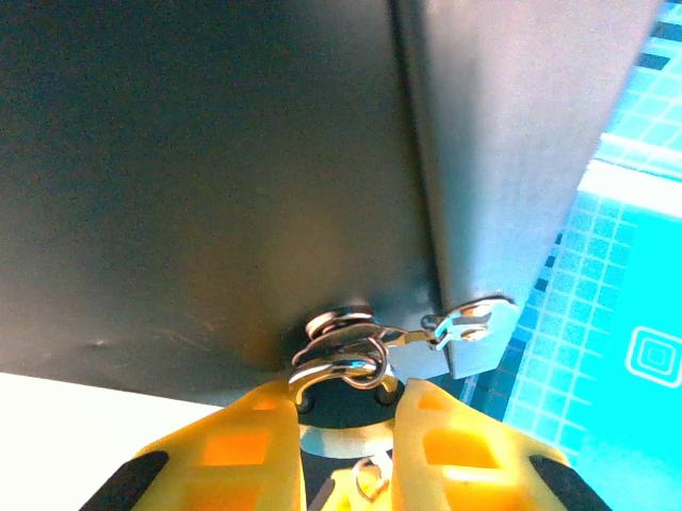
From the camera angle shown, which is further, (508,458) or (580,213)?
(580,213)

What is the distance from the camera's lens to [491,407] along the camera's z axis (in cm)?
63.2

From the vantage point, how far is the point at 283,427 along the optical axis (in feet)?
0.234

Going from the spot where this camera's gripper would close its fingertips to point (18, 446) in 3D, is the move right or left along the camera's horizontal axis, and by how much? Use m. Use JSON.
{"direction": "left", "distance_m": 0.129}

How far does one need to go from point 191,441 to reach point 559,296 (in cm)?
71.0

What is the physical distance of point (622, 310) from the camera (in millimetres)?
645

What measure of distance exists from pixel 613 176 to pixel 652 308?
220 mm

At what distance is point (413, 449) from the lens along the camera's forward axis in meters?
0.065

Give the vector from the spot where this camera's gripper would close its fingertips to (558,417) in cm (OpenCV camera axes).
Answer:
(32.4, 20.9, 52.0)

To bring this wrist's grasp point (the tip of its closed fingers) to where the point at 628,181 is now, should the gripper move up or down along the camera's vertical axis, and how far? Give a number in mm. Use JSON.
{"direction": "up", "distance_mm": 155}

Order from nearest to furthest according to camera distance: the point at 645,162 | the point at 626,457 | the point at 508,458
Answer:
the point at 508,458, the point at 626,457, the point at 645,162

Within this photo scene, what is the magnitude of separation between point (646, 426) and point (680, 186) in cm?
37.3

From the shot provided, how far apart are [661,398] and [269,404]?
2.404 feet

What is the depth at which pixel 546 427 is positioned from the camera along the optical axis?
61.2 centimetres

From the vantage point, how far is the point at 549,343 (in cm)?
64.7

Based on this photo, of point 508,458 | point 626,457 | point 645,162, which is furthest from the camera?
point 645,162

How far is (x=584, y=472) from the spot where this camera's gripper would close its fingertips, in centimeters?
66.3

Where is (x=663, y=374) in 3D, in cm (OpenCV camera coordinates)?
(47.9, 17.7, 60.9)

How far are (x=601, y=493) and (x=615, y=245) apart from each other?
1.229 ft

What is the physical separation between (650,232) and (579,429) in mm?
341

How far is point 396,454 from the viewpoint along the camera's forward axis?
0.211 feet

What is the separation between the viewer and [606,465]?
585 millimetres

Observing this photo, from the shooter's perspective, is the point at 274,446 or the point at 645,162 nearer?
the point at 274,446

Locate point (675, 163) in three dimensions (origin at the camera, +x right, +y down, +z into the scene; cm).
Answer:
(50.7, -13.9, 62.3)

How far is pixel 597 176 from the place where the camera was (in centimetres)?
68.9

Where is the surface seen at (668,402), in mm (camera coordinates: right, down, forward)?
(477, 215, 597)

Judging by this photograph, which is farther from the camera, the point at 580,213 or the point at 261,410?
the point at 580,213
